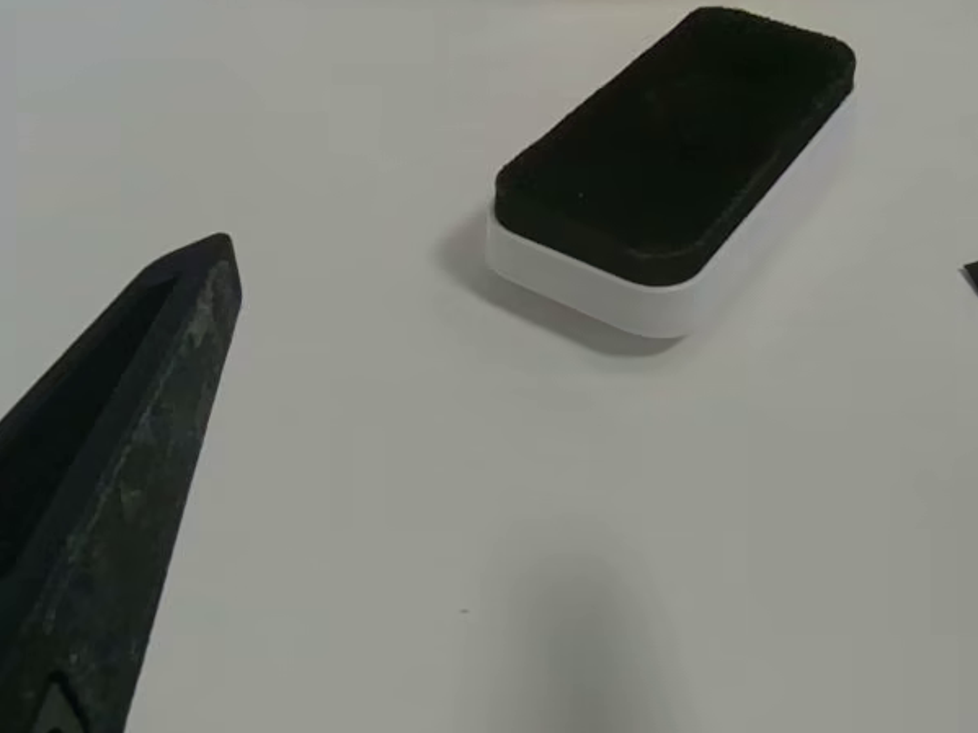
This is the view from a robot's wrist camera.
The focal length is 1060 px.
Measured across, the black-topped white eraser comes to 2.4 inches.
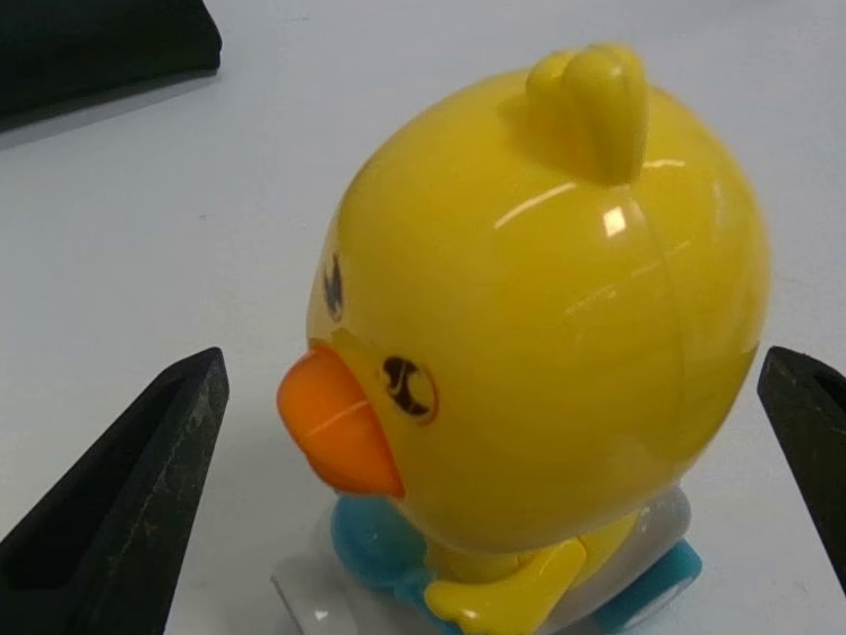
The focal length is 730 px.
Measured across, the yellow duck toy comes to 2.2 inches.
